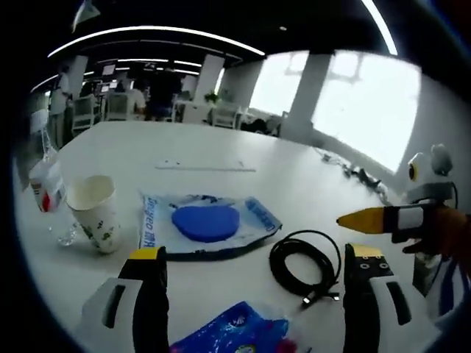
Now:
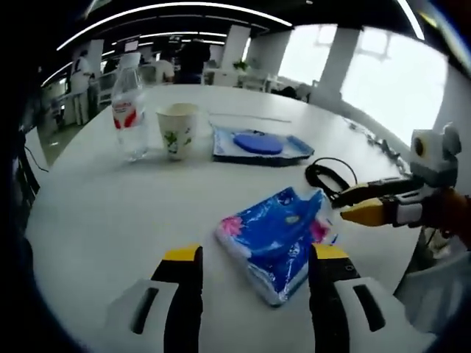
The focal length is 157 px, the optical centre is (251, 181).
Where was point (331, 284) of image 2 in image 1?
on the gripper
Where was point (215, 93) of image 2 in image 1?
[174, 133]
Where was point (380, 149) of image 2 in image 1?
[358, 179]
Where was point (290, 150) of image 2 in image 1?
[248, 228]
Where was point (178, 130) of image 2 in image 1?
[90, 225]
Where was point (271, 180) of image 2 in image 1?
[220, 285]
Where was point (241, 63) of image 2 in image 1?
[213, 95]
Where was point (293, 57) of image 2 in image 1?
[264, 88]
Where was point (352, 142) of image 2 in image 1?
[329, 181]
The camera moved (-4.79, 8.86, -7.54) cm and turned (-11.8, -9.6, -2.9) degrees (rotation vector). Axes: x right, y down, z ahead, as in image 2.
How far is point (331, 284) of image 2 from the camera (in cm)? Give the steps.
Same point in image 1: it moves with the camera, so can't triangulate
Depth by eye ~ 5.9 cm
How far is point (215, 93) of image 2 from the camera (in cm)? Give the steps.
Same point in image 1: (174, 133)
Lens distortion: too large to triangulate
Depth by eye ~ 67.4 cm
